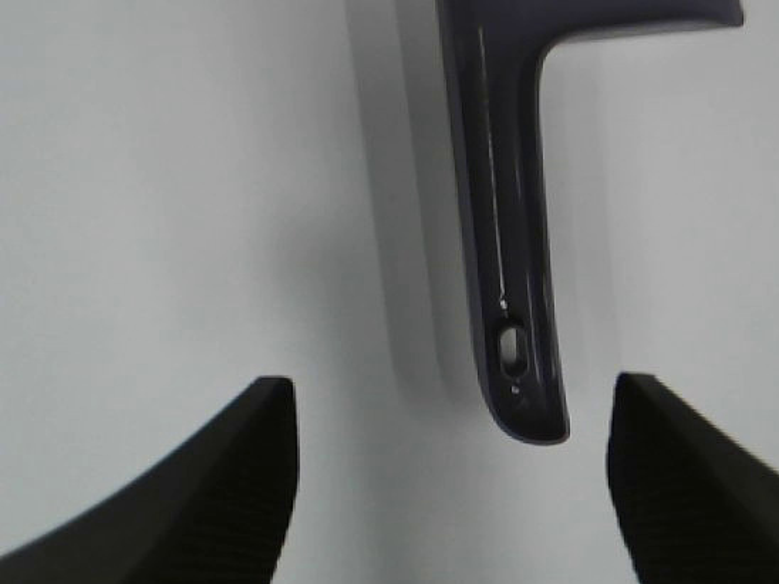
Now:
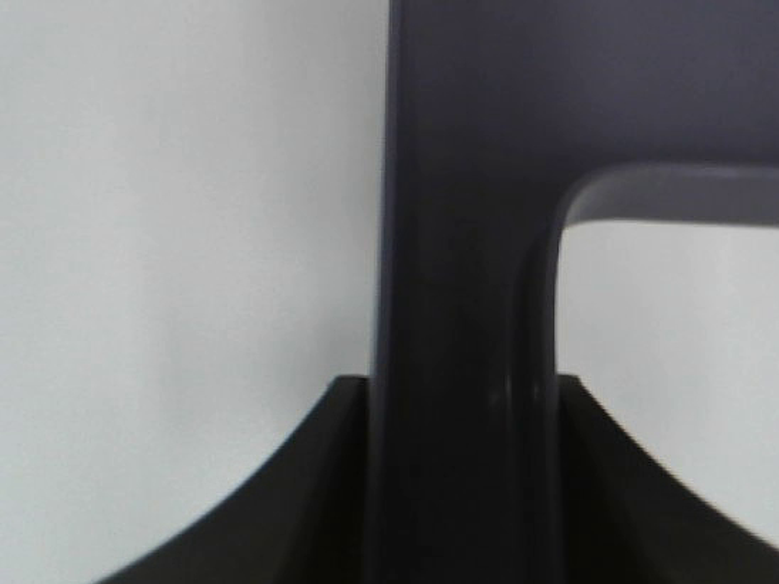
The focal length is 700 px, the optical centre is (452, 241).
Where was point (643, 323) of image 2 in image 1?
[698, 72]
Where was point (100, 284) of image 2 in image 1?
[221, 47]
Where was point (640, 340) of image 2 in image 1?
[696, 88]
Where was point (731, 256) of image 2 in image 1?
[777, 7]
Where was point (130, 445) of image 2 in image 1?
[261, 190]
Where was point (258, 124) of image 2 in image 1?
out of view
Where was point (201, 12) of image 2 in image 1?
out of view
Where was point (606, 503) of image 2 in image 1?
on the gripper
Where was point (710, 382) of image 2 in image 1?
[755, 124]
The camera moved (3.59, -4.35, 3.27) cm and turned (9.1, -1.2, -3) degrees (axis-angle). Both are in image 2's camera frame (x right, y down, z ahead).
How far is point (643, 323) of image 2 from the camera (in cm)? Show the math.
In image 1: (698, 72)
Lens distortion: small
Corrected for the turn = (698, 72) rotated by (-9.1, 1.2, 3) degrees = (714, 199)
Shift in y = 199 − 323 = -124 px
Pixels from centre = 199 − 241 = -42 px
Depth = (focal length × move down − pixels from centre × move ahead) / shift = (700 × (-4.35) − (-42) × 3.27) / (-124) = (-3045 − (-137.34)) / (-124) = -2907.66 / (-124) = 23.4 cm
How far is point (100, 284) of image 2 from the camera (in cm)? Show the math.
In image 1: (221, 47)
Lens distortion: small
Corrected for the turn = (221, 47) rotated by (-9.1, 1.2, 3) degrees = (251, 153)
Shift in x = 251 − 100 = 151 px
Pixels from centre = 251 − 452 = -201 px
Depth = (focal length × move right − pixels from centre × move ahead) / shift = (700 × 3.59 − (-201) × 3.27) / 151 = (2513 − (-657.27)) / 151 = 3170.27 / 151 = 21.0 cm
